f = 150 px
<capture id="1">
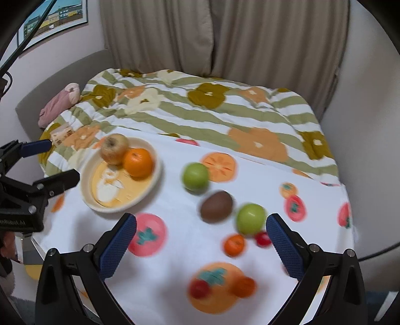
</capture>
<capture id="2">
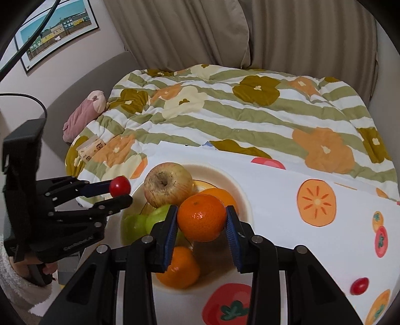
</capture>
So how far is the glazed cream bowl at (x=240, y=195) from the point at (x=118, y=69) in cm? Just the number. 141.1
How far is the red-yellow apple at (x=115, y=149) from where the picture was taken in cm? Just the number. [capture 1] 28.7
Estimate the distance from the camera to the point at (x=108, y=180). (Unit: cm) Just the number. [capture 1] 30.1
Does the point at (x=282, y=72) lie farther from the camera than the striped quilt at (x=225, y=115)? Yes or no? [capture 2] yes
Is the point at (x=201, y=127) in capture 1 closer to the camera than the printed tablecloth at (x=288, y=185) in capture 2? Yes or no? no
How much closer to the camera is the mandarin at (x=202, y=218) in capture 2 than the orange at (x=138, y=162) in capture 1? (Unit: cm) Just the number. 18.3
